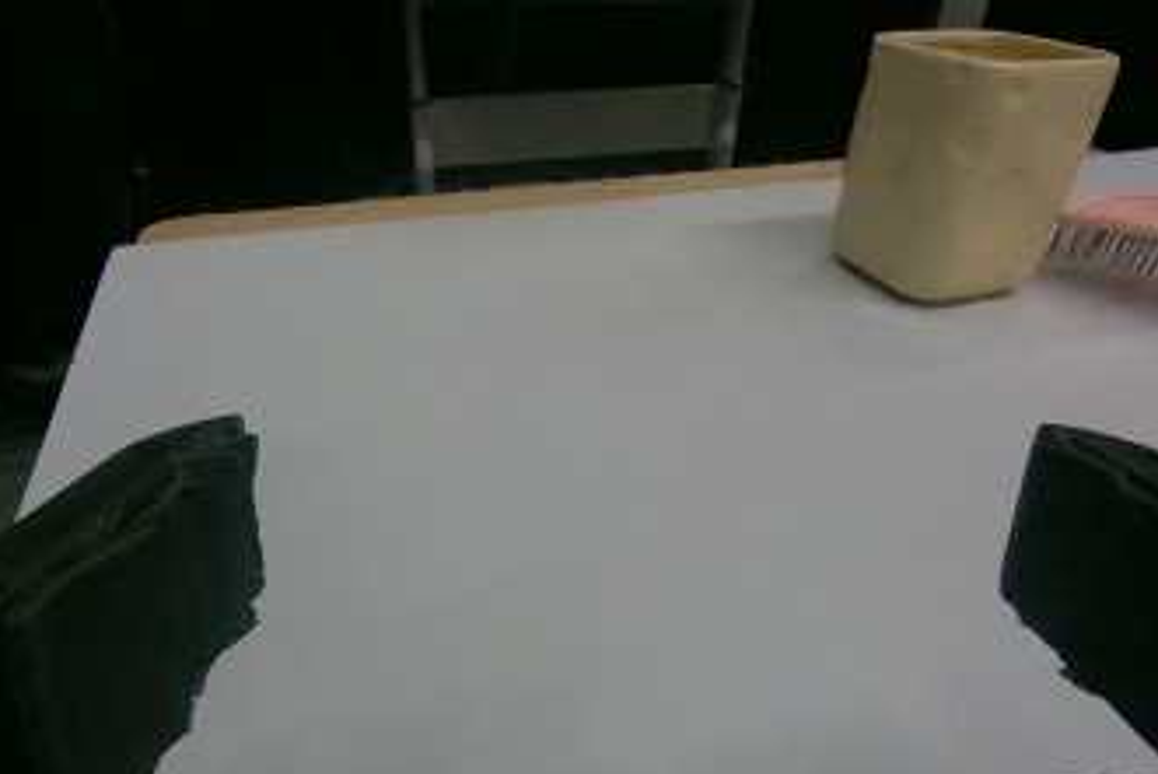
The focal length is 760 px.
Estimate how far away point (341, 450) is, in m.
0.264
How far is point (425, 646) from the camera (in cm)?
19.8
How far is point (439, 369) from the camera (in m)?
0.310
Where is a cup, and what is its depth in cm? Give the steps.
Position in the image: (977, 99)
Endpoints: (850, 135), (1067, 190)
Apparent size = √((1067 - 850)² + (190 - 135)²) = 224 px
Real size ≈ 10.0 cm
Depth = focal length · real size / apparent size = 760 · 10.0 / 224 = 33.9 cm
